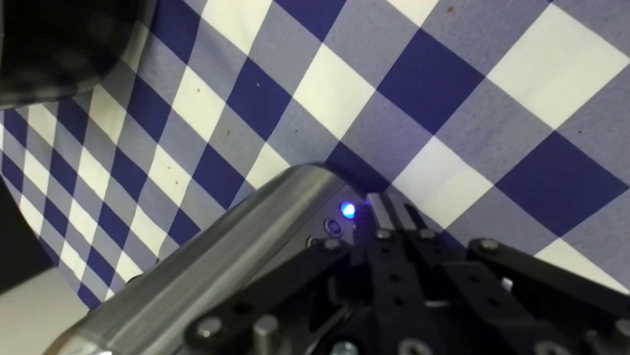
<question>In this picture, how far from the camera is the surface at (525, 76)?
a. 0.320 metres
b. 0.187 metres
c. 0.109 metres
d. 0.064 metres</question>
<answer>b.</answer>
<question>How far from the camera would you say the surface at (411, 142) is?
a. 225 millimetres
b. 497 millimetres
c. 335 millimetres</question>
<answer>a.</answer>
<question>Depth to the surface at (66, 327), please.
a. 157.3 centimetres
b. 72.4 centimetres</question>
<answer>b.</answer>
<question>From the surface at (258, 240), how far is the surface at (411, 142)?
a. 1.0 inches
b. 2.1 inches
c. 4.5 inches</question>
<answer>c.</answer>
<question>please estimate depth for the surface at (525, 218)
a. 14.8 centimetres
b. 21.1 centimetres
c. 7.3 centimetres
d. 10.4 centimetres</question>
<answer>b.</answer>
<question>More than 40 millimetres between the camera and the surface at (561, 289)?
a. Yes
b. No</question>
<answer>a.</answer>
